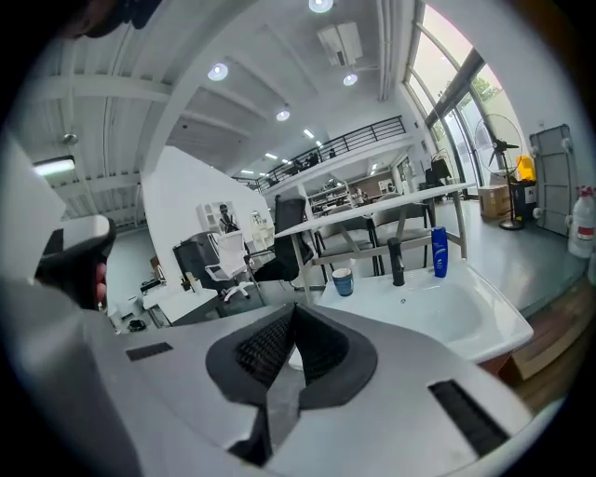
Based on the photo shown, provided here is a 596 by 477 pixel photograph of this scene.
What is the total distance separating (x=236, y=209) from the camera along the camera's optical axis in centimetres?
402.5

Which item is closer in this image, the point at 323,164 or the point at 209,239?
the point at 209,239

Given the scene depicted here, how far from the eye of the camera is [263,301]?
3.872ft

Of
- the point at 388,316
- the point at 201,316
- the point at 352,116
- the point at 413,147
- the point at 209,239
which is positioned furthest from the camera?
the point at 352,116

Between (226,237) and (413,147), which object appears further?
(413,147)

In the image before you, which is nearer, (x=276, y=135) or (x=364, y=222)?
(x=364, y=222)

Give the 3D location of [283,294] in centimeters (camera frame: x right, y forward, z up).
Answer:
(-16.7, 158.0, -71.2)

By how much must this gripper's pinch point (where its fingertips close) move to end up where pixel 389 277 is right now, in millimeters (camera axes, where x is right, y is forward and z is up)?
(381, 390, -119)

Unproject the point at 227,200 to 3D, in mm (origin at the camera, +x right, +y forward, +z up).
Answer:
(-2055, 3807, 1004)

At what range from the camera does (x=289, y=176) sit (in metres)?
6.716

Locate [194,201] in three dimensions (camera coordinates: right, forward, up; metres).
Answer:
(-2.441, 2.822, 0.784)

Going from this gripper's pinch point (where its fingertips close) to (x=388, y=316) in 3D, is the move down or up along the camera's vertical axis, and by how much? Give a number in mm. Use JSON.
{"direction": "down", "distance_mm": 180}

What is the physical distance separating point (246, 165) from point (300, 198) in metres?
7.745

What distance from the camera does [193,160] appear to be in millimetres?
2945

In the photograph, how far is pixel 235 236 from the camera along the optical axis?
172.2cm

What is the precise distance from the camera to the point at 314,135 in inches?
221.31

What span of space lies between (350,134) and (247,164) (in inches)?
219.94

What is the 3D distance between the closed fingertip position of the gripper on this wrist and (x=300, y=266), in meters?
0.826

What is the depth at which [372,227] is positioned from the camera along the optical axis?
1.110 m

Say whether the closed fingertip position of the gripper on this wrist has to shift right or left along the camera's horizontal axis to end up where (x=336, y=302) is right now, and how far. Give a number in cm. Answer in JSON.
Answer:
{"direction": "right", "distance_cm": 15.0}

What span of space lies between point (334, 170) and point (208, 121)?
5711mm

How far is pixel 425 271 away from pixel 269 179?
7805 mm

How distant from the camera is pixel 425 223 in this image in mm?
942

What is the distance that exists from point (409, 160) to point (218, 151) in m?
8.819

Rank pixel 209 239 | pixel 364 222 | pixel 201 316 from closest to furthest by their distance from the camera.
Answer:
pixel 201 316 → pixel 364 222 → pixel 209 239

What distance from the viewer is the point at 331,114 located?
4.764m

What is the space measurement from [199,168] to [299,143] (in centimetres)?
477.2
